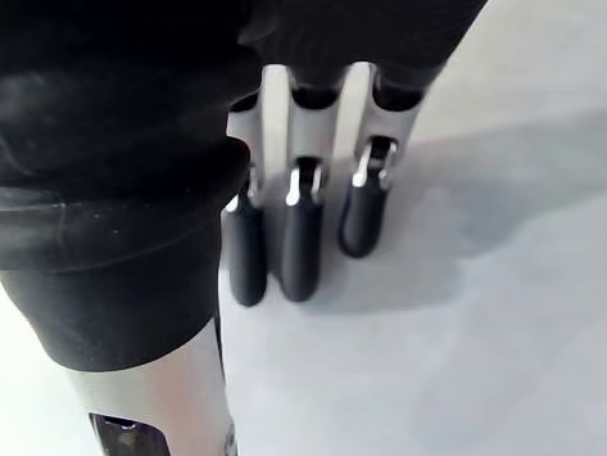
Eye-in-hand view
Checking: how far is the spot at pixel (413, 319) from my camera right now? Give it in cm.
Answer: 15.2 centimetres
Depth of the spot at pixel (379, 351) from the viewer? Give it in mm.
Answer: 153 millimetres
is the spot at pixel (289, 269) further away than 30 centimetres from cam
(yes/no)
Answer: no
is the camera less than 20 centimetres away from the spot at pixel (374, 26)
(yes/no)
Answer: yes
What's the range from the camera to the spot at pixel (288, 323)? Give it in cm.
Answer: 16.0 centimetres
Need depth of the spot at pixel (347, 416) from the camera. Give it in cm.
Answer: 15.2 centimetres
